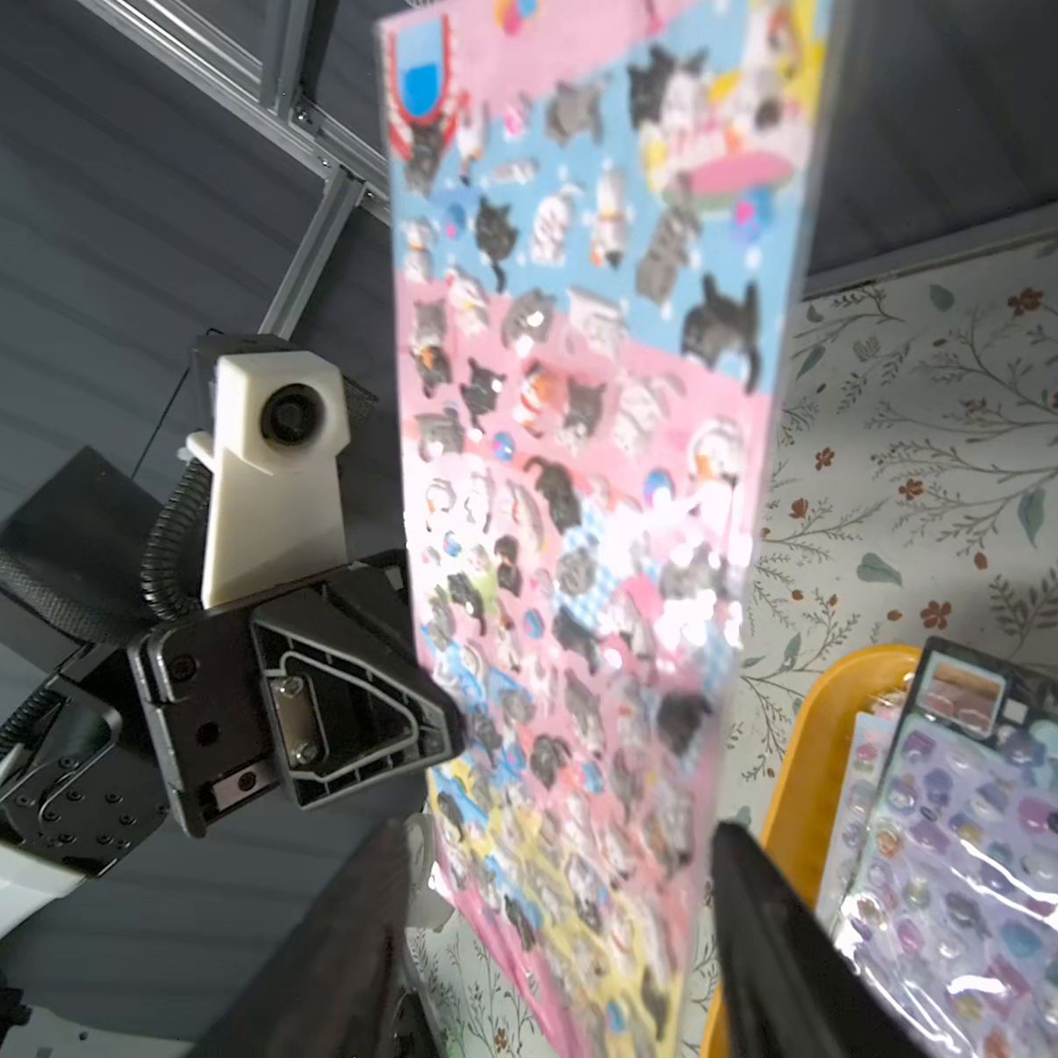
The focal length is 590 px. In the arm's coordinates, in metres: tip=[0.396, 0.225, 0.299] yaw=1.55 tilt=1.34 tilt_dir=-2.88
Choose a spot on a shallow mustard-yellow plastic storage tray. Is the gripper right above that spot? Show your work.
Shallow mustard-yellow plastic storage tray: at (869, 674)
Going straight down, the gripper lands at: (668, 885)
Offset right in the picture ≈ -0.028 m, after correcting for the viewing angle (in raw pixels, the point is right of the landing spot)
Offset up in the picture ≈ 0.125 m
Picture right, in the arm's axes = (cos(yaw), sin(yaw)) = (cos(1.55), sin(1.55)) = (0.021, 1.000)
Picture up, in the arm's axes = (-sin(yaw), cos(yaw)) = (-1.000, 0.021)
Move = offset right × picture right + offset up × picture up = -0.028 × (0.021, 1.000) + 0.125 × (-1.000, 0.021) = (-0.126, -0.025) m
Goal = tip + move = (0.396, 0.225) + (-0.126, -0.025) = (0.270, 0.200) m
Length of the move = √((-0.126)² + (-0.025)²) = 0.128 m
Lined up (within 0.02 m)? 0.128 ≥ 0.02, so no
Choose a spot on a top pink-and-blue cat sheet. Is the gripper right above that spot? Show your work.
Top pink-and-blue cat sheet: at (599, 137)
Going straight down, the gripper lands at: (668, 885)
Offset right in the picture ≈ 0.062 m, after correcting for the viewing angle (in raw pixels, the point is left of the landing spot)
Offset up in the picture ≈ 0.067 m
Picture right, in the arm's axes = (cos(yaw), sin(yaw)) = (cos(1.55), sin(1.55)) = (0.021, 1.000)
Picture up, in the arm's axes = (-sin(yaw), cos(yaw)) = (-1.000, 0.021)
Move = offset right × picture right + offset up × picture up = 0.062 × (0.021, 1.000) + 0.067 × (-1.000, 0.021) = (-0.066, 0.063) m
Goal = tip + move = (0.396, 0.225) + (-0.066, 0.063) = (0.330, 0.288) m
Length of the move = √((-0.066)² + 0.063²) = 0.091 m
Lined up (within 0.02 m)? 0.091 ≥ 0.02, so no
